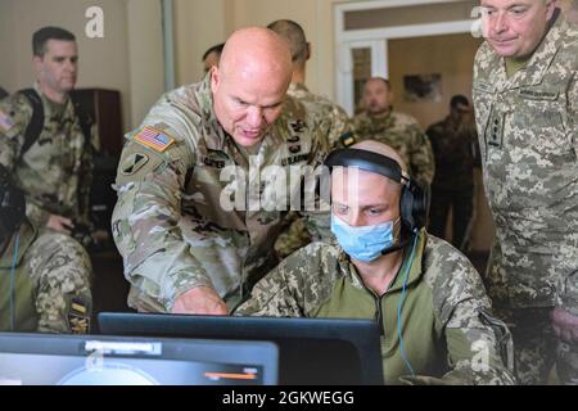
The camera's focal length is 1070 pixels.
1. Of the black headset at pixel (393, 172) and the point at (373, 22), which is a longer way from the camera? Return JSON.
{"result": "point at (373, 22)"}
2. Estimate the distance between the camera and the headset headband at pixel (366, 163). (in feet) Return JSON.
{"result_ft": 7.5}
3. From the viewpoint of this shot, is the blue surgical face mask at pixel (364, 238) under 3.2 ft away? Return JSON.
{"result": false}
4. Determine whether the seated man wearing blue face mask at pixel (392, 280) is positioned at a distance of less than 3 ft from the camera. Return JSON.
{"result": false}
